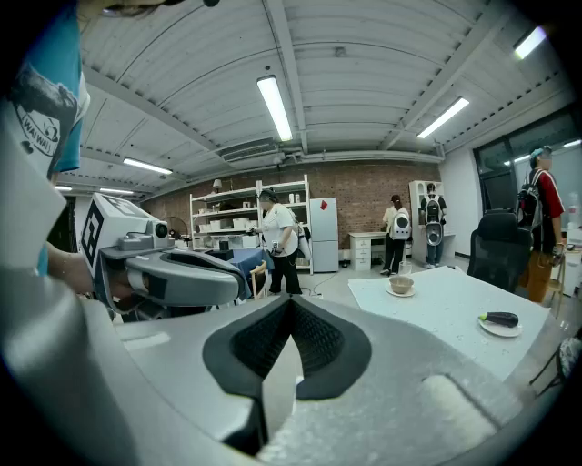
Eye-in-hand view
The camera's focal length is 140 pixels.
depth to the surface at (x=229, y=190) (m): 3.53
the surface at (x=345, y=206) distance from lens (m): 3.09
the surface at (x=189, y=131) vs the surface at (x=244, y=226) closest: surface at (x=189, y=131)
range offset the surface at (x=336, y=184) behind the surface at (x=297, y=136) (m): 0.54
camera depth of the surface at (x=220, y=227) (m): 2.91
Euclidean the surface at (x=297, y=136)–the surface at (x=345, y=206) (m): 1.88
